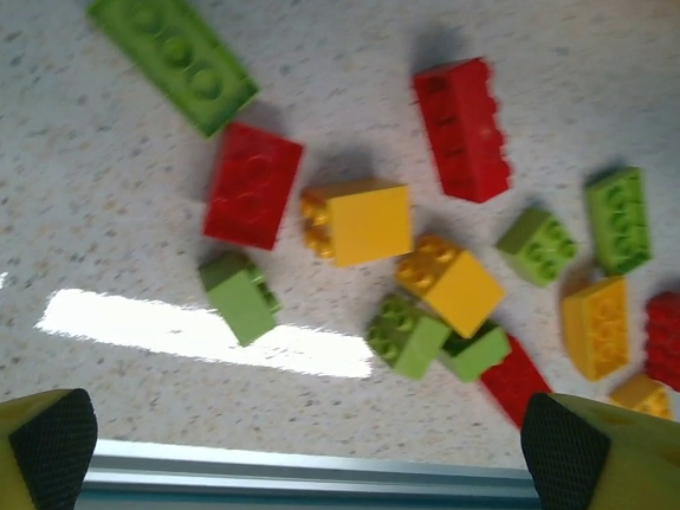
Does a push to the right in the image carry the green lego at pixel (142,12) toward or away from the red lego at pixel (258,162)?
toward
Right or left: which direction should I push the green lego at pixel (142,12) to widen its gap from the photo's centre line?
left
